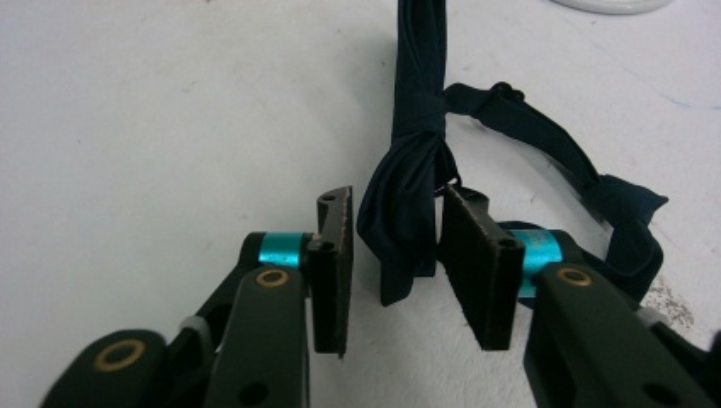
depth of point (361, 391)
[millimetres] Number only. 109
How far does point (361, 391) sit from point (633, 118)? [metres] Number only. 0.167
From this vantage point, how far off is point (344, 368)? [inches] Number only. 4.4
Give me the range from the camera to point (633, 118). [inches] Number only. 6.6
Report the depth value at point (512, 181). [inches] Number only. 5.7
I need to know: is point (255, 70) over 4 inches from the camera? yep
